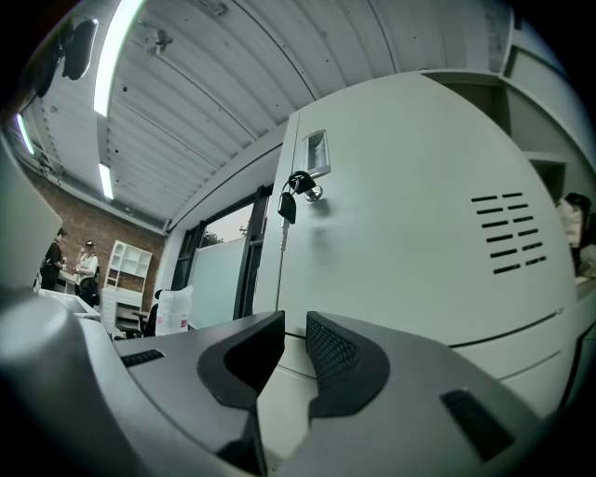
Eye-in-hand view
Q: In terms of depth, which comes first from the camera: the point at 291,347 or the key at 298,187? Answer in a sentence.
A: Measured from the camera, the closer of the point at 291,347 and the key at 298,187 is the point at 291,347.
